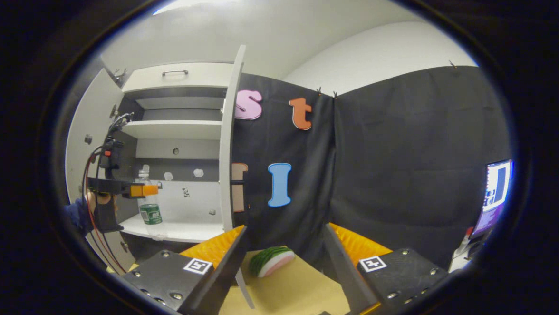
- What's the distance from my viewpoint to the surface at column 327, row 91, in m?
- 1.255 m
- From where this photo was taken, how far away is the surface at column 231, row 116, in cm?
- 22.8 cm
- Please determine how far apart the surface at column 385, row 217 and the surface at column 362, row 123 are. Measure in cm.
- 68.8 cm
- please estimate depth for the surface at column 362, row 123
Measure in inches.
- 35.1 in
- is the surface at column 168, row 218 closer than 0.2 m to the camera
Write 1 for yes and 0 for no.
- 0
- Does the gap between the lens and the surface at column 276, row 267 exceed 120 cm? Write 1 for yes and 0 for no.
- 0
